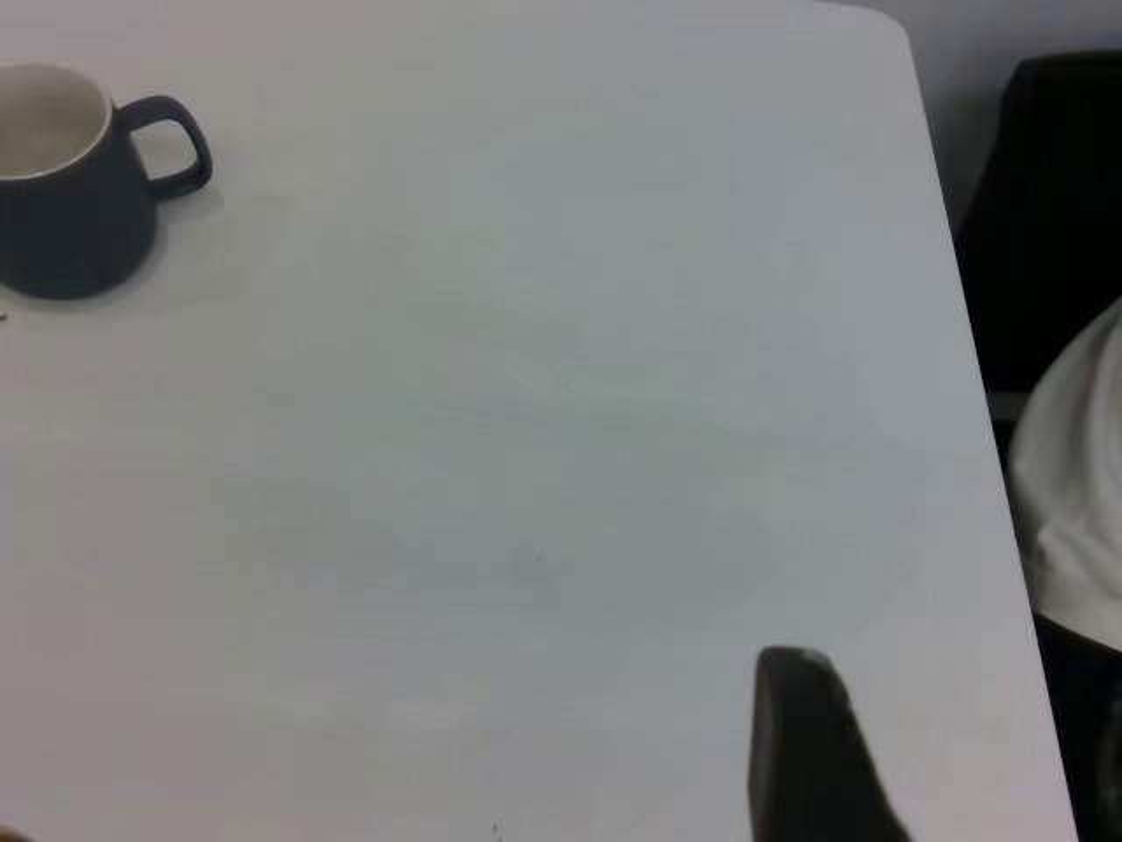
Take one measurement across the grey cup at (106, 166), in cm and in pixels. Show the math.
True size ≈ 10.0 cm
Opposite edges: (106, 92), (106, 290)
Size in pixels = 290 - 92 = 198 px
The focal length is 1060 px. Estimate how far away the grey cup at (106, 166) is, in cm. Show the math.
Distance = focal length * true size / size in pixels = 1060 * 10.0 / 198 = 53.5 cm
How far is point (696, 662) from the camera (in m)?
0.484
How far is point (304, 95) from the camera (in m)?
0.646
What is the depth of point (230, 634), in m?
0.472
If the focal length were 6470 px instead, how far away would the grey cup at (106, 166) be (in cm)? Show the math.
Distance = focal length * true size / size in pixels = 6470 * 10.0 / 198 = 326.8 cm
